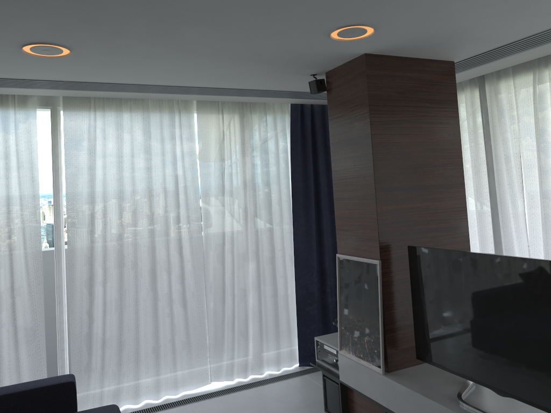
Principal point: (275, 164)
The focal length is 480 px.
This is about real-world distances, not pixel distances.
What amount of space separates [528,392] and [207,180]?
2.90 metres

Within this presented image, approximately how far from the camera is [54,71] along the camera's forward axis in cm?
310

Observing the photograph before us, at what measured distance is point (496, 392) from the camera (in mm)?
2431

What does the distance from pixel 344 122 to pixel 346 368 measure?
171 cm

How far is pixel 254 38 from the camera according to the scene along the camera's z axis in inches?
106

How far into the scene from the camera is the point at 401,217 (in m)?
3.13

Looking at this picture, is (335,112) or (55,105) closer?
(335,112)

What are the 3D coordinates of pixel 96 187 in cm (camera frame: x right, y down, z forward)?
(-148, 20, 393)

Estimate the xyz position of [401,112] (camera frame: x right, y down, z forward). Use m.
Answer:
(0.85, -0.35, 3.20)

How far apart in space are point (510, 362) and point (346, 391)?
4.58ft

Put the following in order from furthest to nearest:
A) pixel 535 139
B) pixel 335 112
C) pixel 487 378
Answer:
pixel 535 139 → pixel 335 112 → pixel 487 378

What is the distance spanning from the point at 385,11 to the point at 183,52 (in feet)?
3.97

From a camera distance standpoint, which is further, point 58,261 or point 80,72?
point 58,261

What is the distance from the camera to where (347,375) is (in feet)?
10.8

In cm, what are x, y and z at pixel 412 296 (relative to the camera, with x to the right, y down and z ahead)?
(86, 83, 299)

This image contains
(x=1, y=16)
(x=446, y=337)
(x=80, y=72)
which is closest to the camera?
(x=1, y=16)

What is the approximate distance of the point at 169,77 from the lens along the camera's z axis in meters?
3.42

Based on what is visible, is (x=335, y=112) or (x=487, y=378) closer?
(x=487, y=378)

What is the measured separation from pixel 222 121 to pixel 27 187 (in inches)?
67.1

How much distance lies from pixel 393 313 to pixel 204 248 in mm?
1857

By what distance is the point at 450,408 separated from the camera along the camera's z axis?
8.09 feet

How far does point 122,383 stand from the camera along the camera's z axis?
3.87 metres

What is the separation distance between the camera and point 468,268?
2.58 meters
